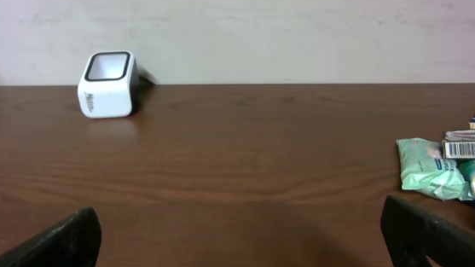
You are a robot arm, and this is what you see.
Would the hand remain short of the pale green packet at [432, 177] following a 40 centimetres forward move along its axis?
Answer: no
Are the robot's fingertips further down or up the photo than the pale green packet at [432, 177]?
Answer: In the photo, the robot's fingertips appear further down.
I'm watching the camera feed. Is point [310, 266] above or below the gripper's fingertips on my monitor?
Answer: In the image, point [310, 266] is below the gripper's fingertips.
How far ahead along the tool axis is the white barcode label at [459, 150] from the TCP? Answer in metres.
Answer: Something like 0.216 metres.
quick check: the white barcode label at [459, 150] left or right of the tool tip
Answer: Right.
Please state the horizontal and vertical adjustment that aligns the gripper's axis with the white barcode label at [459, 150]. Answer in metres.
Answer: Move 0.268 metres right and 0.091 metres down.
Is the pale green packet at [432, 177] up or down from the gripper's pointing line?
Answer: The gripper should go down.
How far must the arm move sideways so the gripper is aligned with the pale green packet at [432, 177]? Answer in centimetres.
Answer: 22.7 centimetres right.
